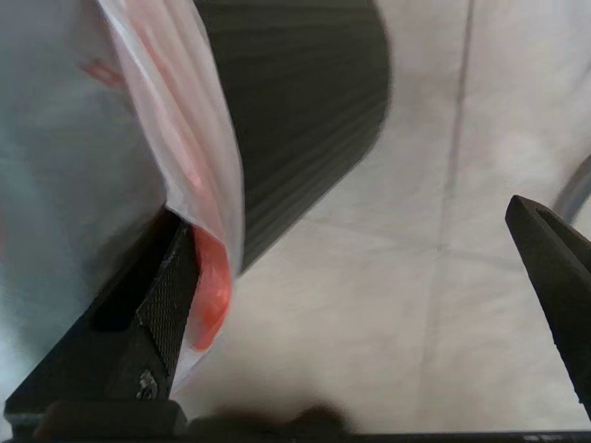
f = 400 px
Of pixel x=572, y=110 and pixel x=518, y=365, the one with the larger depth is pixel x=518, y=365.
Of pixel x=317, y=387 and pixel x=502, y=40, the more remote from the camera is pixel x=317, y=387.
In this image, the depth of pixel x=375, y=327 is roughly 0.401 m.
Pixel x=460, y=293 sits 0.328 m from the camera.
From where the picture was taken, pixel x=502, y=116 is about 0.248 m away.
